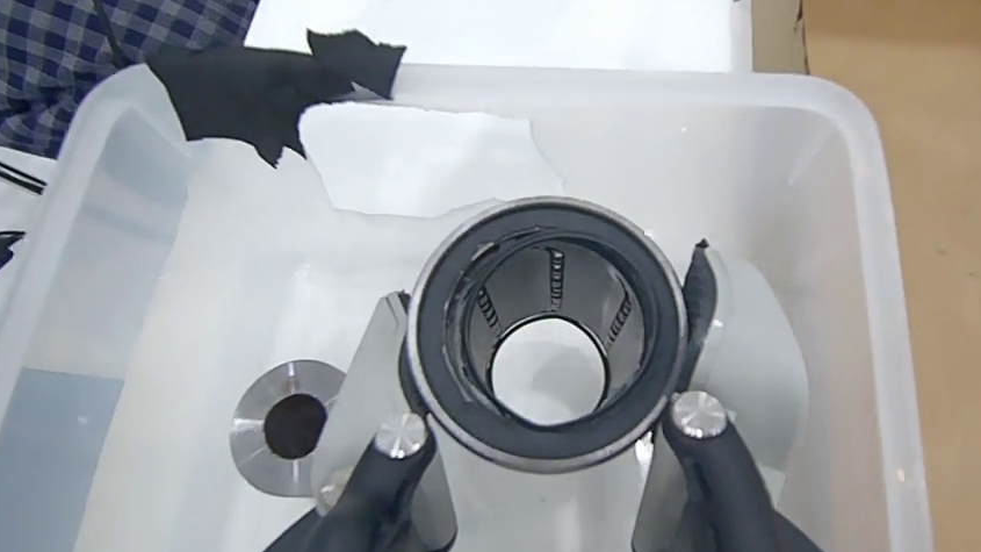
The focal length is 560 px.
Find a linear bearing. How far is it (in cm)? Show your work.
Pixel: (438, 360)
Endpoints: (408, 328), (683, 342)
Span in the image = √((683 − 408)² + (342 − 328)²) = 275 px
True span ≈ 5.1 cm
Depth = focal length × true span / span in the image = 560 × 5.1 / 275 = 10.4 cm
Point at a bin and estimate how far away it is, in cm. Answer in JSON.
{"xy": [600, 86], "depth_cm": 13.3}
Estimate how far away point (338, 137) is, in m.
0.15
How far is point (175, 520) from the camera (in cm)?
19.4
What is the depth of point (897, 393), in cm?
10.5
